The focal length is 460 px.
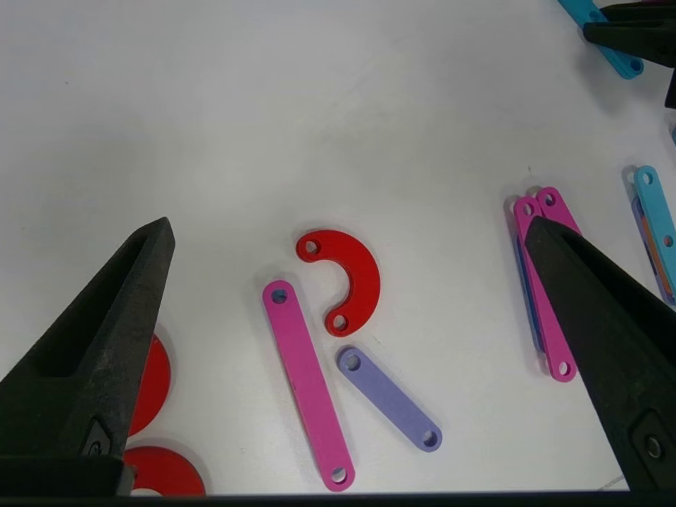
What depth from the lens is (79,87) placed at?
0.872 ft

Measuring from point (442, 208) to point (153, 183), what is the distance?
19.0 cm

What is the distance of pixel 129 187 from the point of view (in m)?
0.266

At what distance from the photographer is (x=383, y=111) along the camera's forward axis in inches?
12.37

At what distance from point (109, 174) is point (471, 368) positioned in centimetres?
26.2

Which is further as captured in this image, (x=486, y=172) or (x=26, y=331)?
(x=486, y=172)

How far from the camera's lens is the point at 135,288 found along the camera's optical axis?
93mm

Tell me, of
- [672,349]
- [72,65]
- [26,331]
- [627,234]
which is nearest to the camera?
[672,349]

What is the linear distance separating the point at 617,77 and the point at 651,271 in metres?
0.156

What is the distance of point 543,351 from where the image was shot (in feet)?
1.065

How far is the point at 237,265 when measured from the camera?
0.910 feet

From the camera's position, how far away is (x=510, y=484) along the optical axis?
12.13 inches

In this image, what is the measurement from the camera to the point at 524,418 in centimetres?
31.6

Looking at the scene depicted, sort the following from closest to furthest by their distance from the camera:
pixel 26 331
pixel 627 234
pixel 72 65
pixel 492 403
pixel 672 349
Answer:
pixel 672 349
pixel 26 331
pixel 72 65
pixel 492 403
pixel 627 234

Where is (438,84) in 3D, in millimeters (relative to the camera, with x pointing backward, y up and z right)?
(-327, 121, 72)

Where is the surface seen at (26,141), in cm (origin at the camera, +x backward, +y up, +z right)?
(-25.5, 6.6, -18.2)

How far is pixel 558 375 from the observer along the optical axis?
12.39 inches

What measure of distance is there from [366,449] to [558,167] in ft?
0.806

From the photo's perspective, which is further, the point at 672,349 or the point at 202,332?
the point at 202,332

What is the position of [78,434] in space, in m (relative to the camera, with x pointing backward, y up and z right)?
(-0.067, -0.028, -0.040)

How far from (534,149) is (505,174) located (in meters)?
0.032

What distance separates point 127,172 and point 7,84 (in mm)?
85
